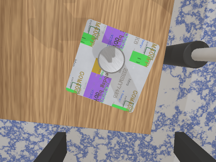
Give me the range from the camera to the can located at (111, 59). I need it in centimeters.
Estimated at 36.9cm.
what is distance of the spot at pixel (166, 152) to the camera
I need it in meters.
1.328m.
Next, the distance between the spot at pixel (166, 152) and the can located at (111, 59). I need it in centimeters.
~132.6cm
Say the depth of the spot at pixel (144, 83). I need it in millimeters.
491mm from the camera.
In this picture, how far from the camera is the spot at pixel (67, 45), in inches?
About 18.5in from the camera.
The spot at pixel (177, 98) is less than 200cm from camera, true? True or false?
true
